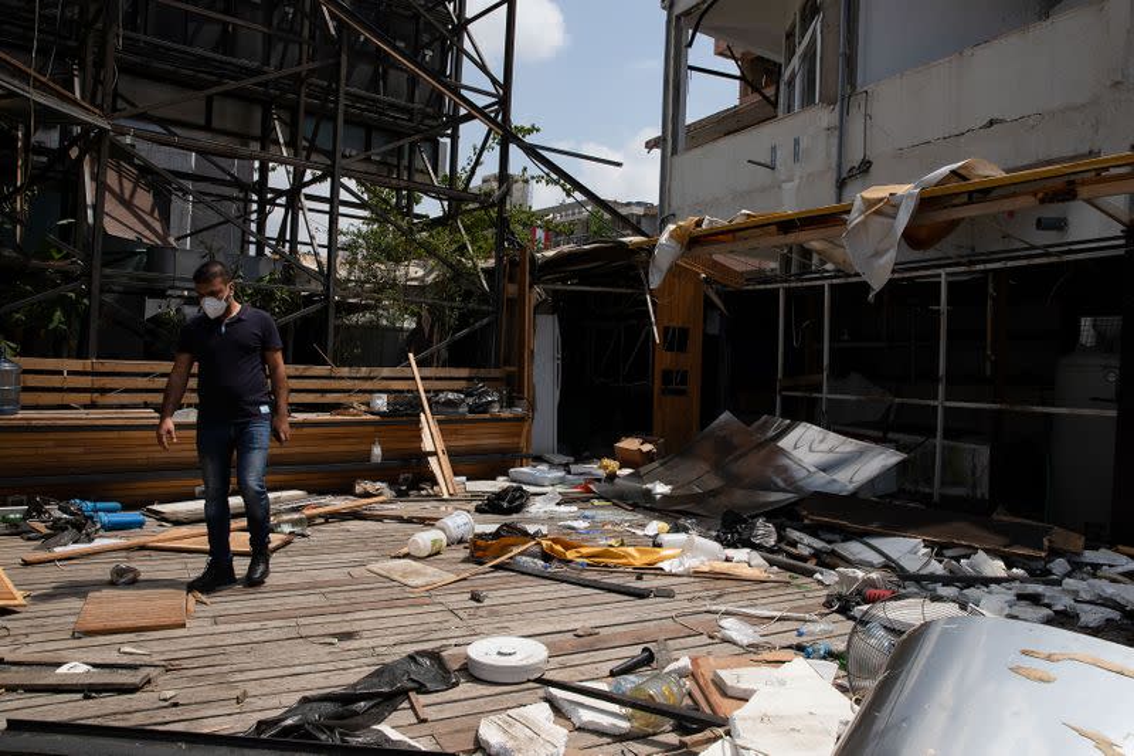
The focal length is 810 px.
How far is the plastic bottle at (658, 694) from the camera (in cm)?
353.5
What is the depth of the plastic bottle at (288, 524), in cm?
711.5
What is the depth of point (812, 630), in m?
4.648
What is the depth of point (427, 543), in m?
6.219
